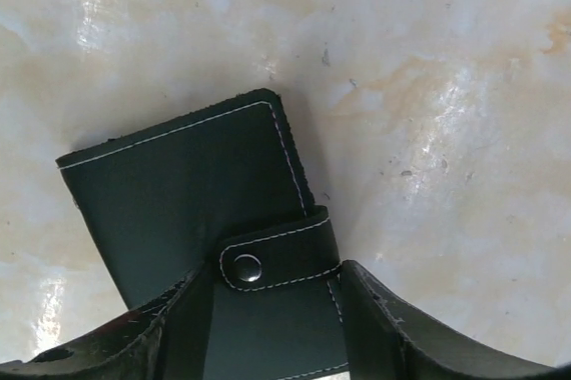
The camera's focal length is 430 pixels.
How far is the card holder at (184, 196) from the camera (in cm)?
15.0
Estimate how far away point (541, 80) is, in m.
0.134
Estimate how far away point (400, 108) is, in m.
0.139
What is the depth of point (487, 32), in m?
0.130
